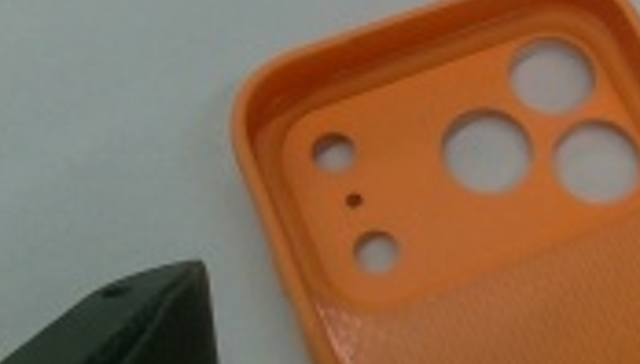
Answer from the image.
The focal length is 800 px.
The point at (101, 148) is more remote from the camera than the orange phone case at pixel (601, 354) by 31 mm.
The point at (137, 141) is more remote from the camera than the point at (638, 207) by 21 mm.
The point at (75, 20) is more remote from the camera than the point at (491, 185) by 26 mm.
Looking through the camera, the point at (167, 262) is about 147 mm away.
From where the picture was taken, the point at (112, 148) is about 157 mm away.
